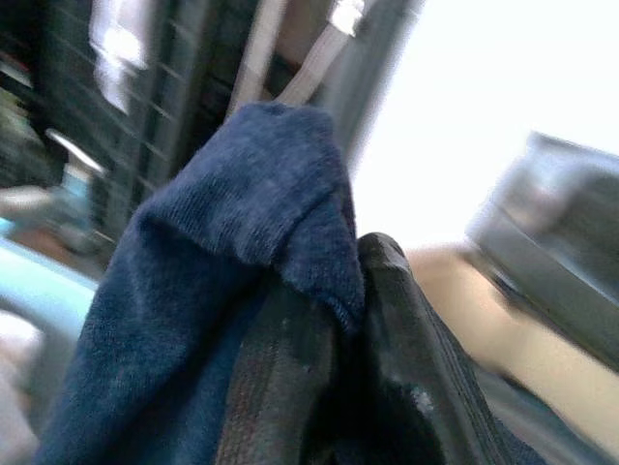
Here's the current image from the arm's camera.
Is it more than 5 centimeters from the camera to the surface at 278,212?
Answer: yes
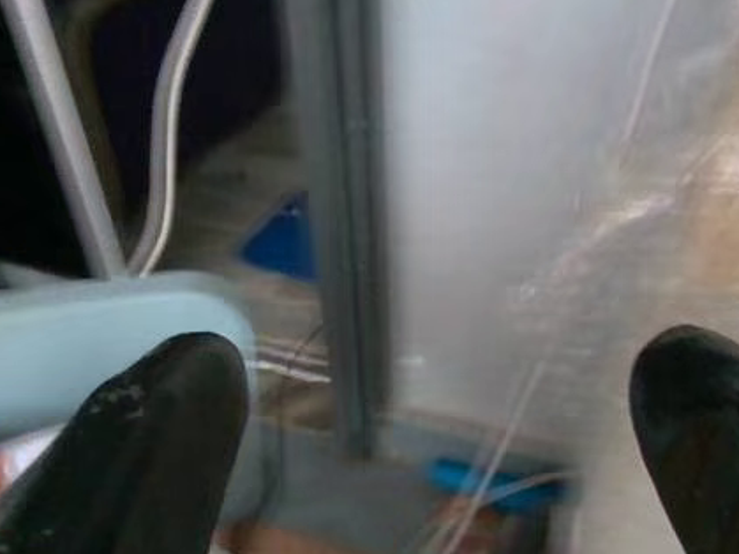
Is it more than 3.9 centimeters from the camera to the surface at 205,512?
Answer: yes
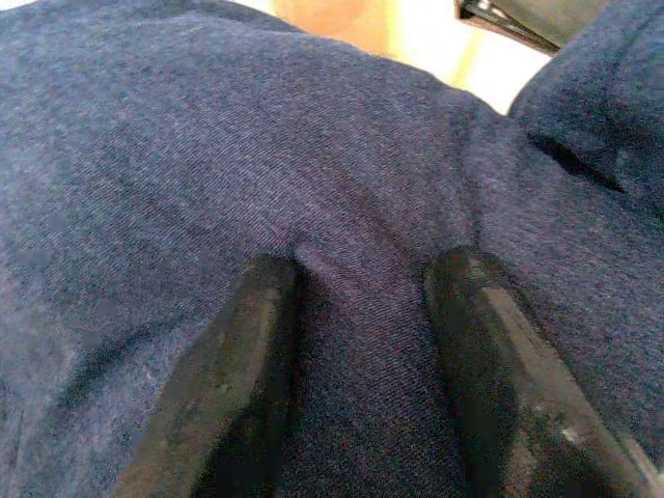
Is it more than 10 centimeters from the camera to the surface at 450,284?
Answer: no
